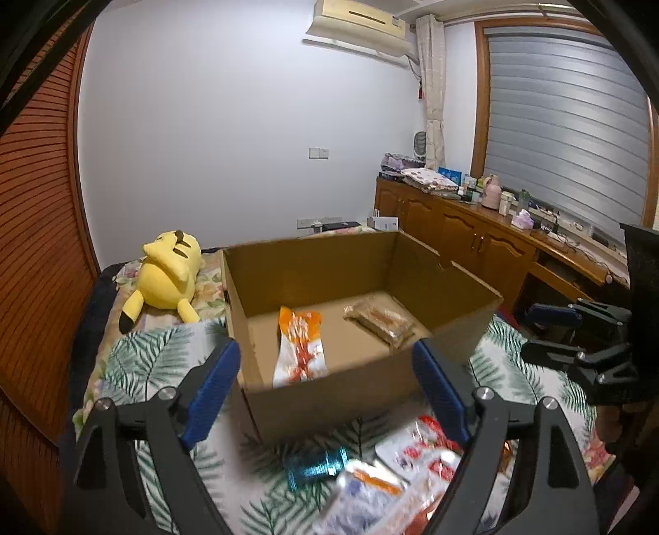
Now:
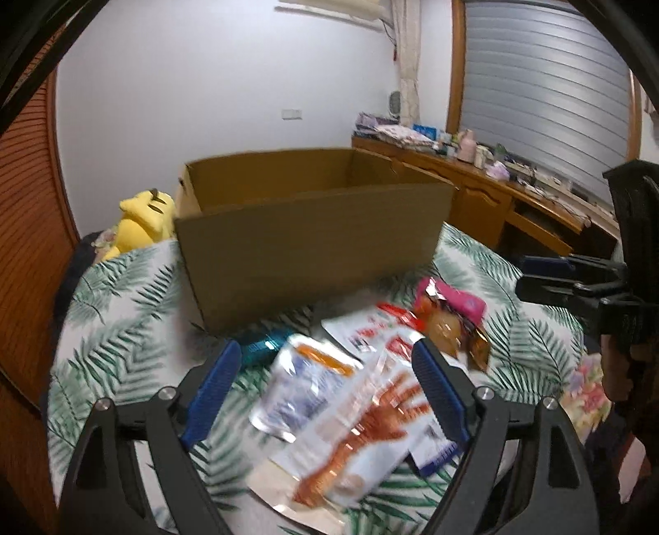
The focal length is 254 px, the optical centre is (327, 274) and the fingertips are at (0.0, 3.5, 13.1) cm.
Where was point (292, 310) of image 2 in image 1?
[342, 424]
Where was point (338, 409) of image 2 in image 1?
[387, 522]
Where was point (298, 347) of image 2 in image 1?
[354, 472]
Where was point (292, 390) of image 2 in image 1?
[349, 507]
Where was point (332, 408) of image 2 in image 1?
[382, 521]
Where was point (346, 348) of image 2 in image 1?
[394, 469]
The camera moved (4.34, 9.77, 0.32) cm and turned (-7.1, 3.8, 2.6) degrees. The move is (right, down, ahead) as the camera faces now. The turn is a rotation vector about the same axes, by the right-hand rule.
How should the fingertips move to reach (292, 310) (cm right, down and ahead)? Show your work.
Match in image 1: (342, 424)
Lens distortion: too large to triangulate
Estimated depth ≈ 25.8 cm
Right of the camera ≈ -3.7 cm
Down from the camera ≈ 3.7 cm
From the fingertips = (right, down, depth) − fingertips = (-3.7, 3.7, 25.8) − (0.0, 3.5, 13.1) = (-3.7, 0.2, 12.7) cm
Between the fingers? no
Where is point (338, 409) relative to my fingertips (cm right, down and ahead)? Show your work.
Match in image 1: (387, 522)
Lens distortion: too large to triangulate
Estimated depth ≈ 15.2 cm
Right of the camera ≈ 0.7 cm
Down from the camera ≈ 9.1 cm
From the fingertips = (right, down, depth) − fingertips = (0.7, 9.1, 15.2) − (0.0, 3.5, 13.1) = (0.7, 5.6, 2.1) cm
Between the fingers? no
